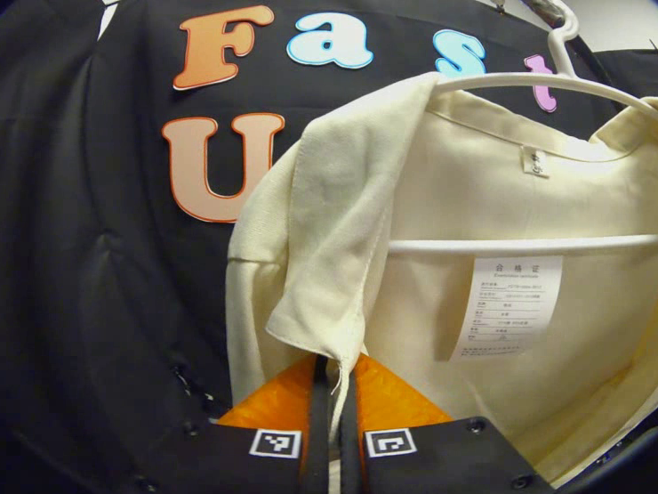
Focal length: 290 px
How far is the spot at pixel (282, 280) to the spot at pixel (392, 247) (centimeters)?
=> I get 6.0 centimeters.
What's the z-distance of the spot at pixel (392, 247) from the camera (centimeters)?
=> Roughly 14.6 centimeters.
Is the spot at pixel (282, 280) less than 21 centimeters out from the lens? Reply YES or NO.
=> YES
